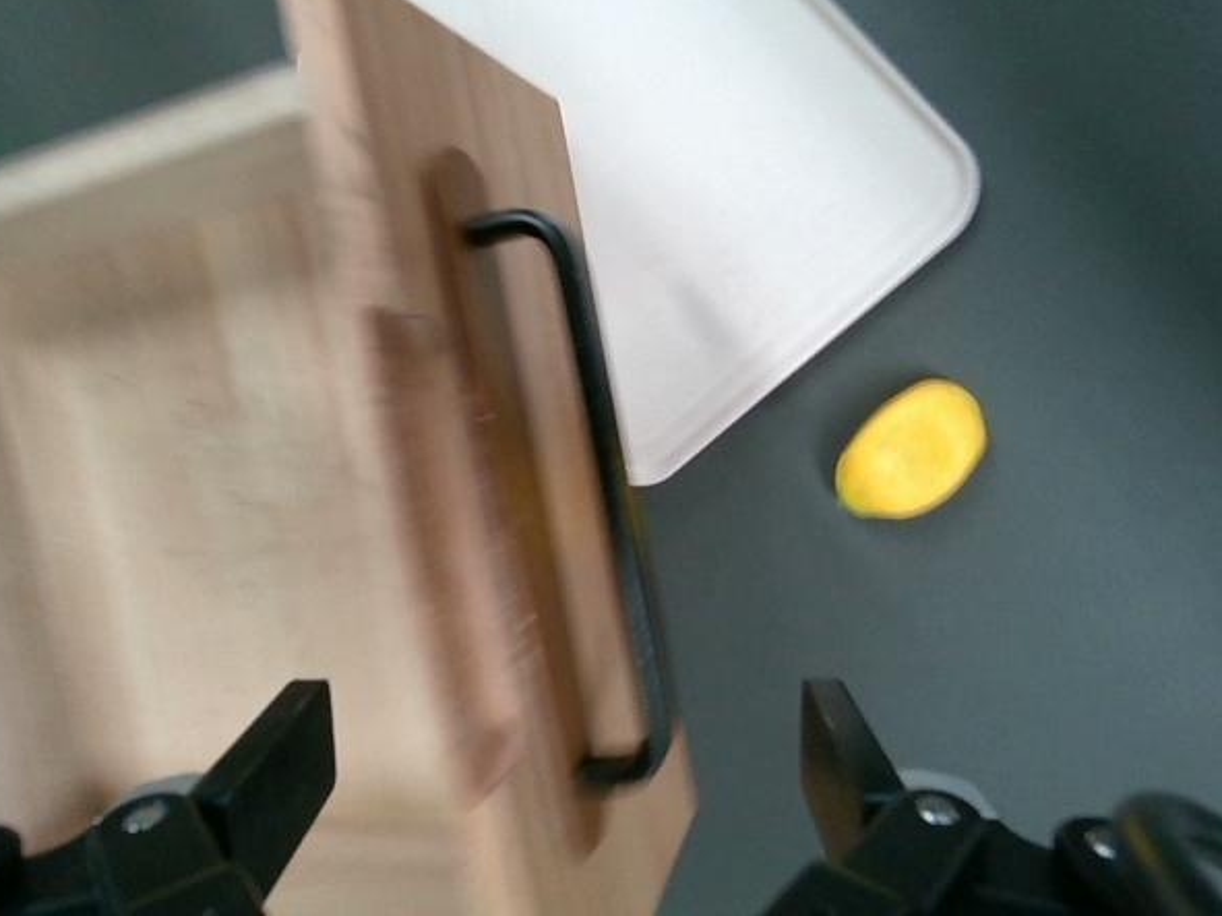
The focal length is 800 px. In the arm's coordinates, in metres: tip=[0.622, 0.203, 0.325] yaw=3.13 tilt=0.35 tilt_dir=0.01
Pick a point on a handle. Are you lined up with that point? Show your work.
Handle: pixel (629, 522)
Going straight down, the gripper lands at: (646, 597)
Error right in the picture ≈ -0.004 m
Error up in the picture ≈ 0.020 m
Picture right, in the arm's axes = (cos(yaw), sin(yaw)) = (cos(3.13), sin(3.13)) = (-1.000, 0.012)
Picture up, in the arm's axes = (-sin(yaw), cos(yaw)) = (-0.012, -1.000)
Move = error right * picture right + error up * picture up = -0.004 * (-1.000, 0.012) + 0.020 * (-0.012, -1.000) = (0.004, -0.020) m
New position = tip + move = (0.622, 0.203) + (0.004, -0.020) = (0.626, 0.183) m
Length of the move = sqrt(0.004^2 + (-0.020)^2) = 0.02040 m
Lined up (within 0.02 m)? 0.02040 >= 0.02, so no
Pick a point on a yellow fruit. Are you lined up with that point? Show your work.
Yellow fruit: pixel (919, 445)
Going straight down, the gripper lands at: (646, 597)
Error right in the picture ≈ 0.070 m
Error up in the picture ≈ 0.001 m
Picture right, in the arm's axes = (cos(yaw), sin(yaw)) = (cos(3.13), sin(3.13)) = (-1.000, 0.012)
Picture up, in the arm's axes = (-sin(yaw), cos(yaw)) = (-0.012, -1.000)
Move = error right * picture right + error up * picture up = 0.070 * (-1.000, 0.012) + 0.001 * (-0.012, -1.000) = (-0.070, 0.000) m
New position = tip + move = (0.622, 0.203) + (-0.070, 0.000) = (0.552, 0.203) m
Length of the move = sqrt((-0.070)^2 + 0.000^2) = 0.070 m
Lined up (within 0.02 m)? 0.070 >= 0.02, so no
